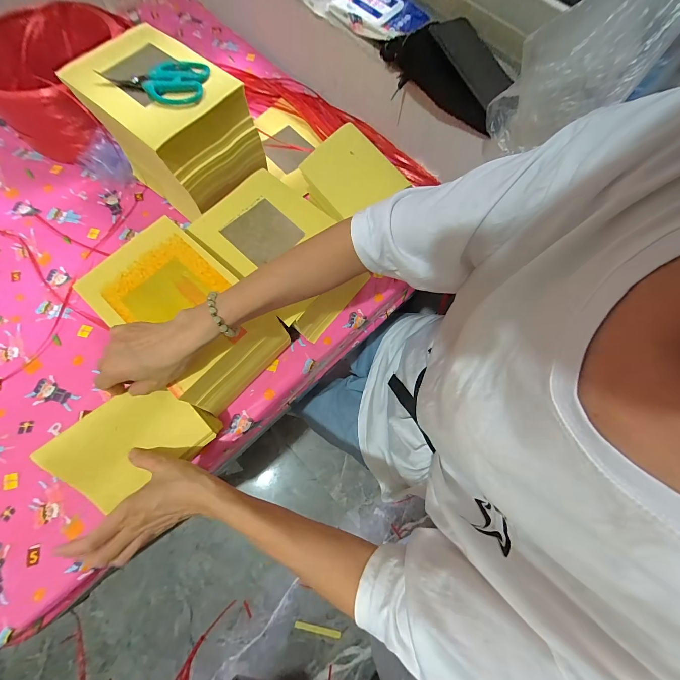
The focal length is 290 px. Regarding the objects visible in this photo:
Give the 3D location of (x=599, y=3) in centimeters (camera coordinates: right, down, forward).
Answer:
(24.7, -32.1, 27.4)

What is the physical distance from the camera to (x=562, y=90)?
0.314m

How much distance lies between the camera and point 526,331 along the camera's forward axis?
21.9 centimetres

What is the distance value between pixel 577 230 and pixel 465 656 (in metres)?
0.304

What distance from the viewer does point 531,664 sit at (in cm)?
16.8

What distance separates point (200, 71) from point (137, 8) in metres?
0.606

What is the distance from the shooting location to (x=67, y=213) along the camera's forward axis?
542 mm

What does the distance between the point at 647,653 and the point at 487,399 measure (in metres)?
0.149

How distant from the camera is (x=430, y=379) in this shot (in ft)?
1.286

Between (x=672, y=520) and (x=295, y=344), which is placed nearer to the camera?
(x=672, y=520)

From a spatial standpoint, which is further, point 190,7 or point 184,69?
point 190,7

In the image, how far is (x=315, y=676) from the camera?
900 mm

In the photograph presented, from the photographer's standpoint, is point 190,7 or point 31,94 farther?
point 190,7

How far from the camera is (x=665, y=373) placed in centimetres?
13.7

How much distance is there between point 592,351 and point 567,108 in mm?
328

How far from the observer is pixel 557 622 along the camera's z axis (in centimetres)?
17.1

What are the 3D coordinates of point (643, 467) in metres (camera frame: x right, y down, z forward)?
(0.149, 0.063, 0.141)

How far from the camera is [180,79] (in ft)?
1.307

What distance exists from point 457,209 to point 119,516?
0.458 metres

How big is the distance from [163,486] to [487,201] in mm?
430

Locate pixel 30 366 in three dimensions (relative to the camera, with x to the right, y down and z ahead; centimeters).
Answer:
(-48.7, 4.2, 45.2)

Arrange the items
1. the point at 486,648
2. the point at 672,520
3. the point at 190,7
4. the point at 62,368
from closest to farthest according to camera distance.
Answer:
1. the point at 672,520
2. the point at 486,648
3. the point at 62,368
4. the point at 190,7

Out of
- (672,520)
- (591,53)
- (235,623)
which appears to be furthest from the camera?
(235,623)
